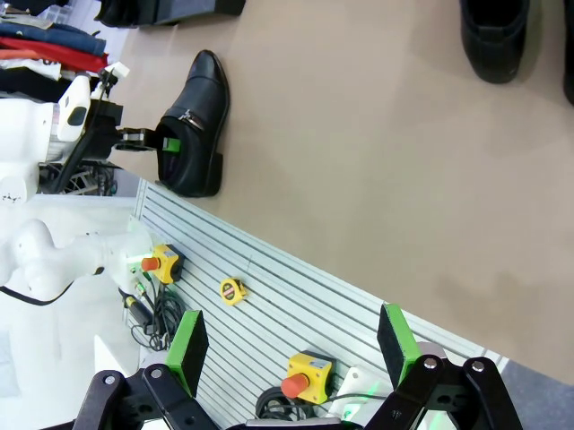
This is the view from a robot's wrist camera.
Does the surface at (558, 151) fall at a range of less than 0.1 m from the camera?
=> Nope
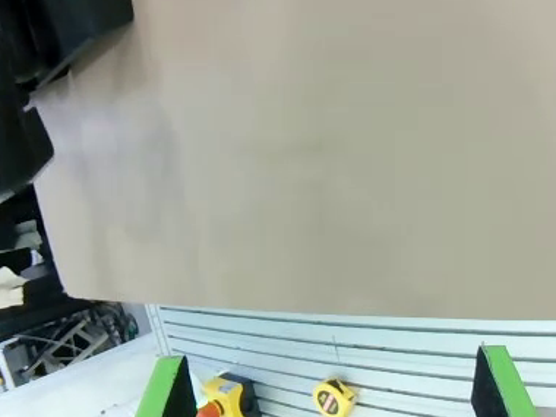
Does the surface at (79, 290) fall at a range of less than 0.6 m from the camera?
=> Nope
